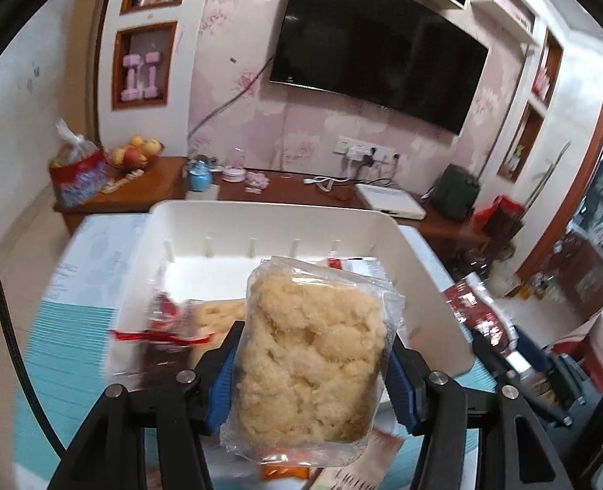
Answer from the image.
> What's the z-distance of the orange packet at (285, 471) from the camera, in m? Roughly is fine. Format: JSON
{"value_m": 0.15}
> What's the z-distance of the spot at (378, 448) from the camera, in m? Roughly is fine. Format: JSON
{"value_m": 0.17}
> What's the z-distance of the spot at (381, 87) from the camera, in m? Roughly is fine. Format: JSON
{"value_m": 1.01}
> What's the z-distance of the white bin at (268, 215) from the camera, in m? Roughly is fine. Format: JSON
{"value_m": 0.32}
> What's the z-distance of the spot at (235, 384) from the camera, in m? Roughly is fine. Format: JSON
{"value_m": 0.08}
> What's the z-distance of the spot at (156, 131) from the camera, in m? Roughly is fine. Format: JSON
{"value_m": 0.93}
